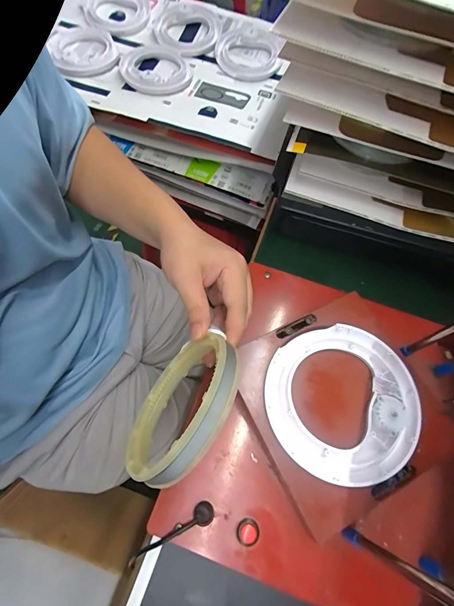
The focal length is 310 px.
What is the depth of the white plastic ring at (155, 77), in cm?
58.7
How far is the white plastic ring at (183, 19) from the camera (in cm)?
62.9
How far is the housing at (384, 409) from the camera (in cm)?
27.6
